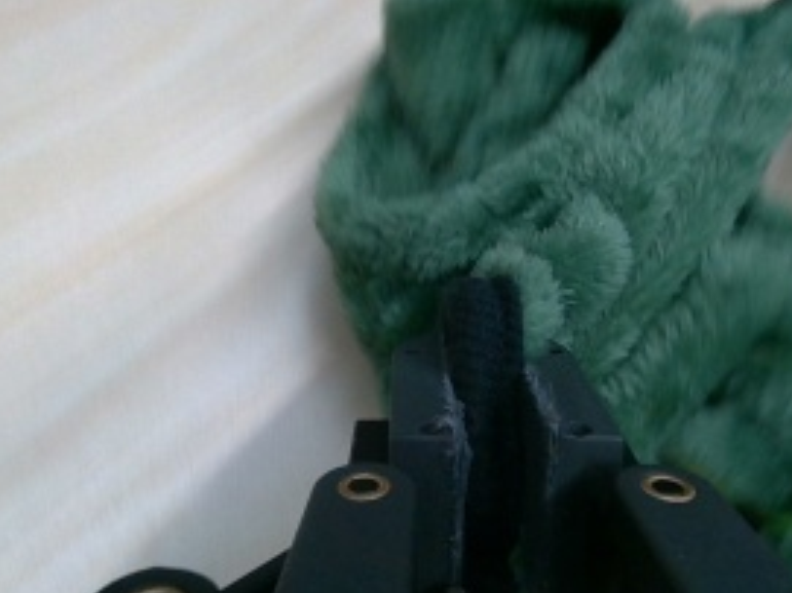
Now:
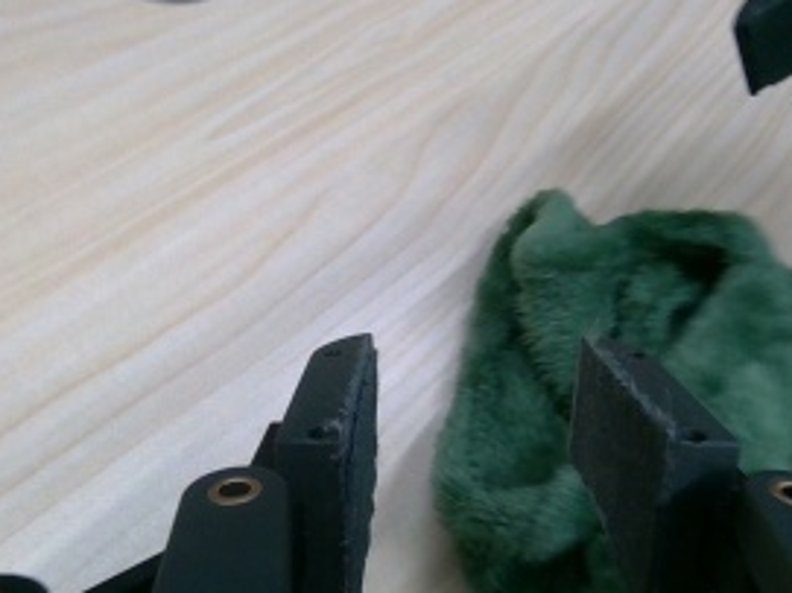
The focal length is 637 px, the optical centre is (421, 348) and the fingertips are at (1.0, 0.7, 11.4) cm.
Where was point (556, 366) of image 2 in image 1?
[435, 137]
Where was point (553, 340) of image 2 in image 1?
[436, 114]
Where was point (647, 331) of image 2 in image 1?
[529, 95]
